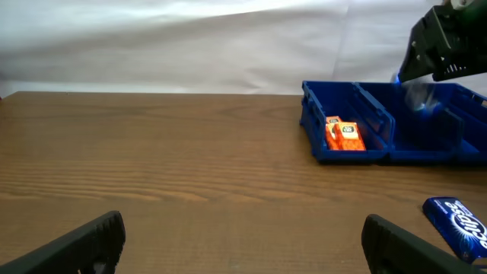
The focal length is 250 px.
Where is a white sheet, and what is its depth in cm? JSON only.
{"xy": [110, 46], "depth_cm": 53.7}
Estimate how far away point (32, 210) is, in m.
0.31
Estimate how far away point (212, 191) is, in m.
0.34
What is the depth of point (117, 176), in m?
0.36
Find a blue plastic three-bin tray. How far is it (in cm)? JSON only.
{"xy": [445, 139], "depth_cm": 36.7}
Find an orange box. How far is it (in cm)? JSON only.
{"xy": [348, 138], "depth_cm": 38.2}
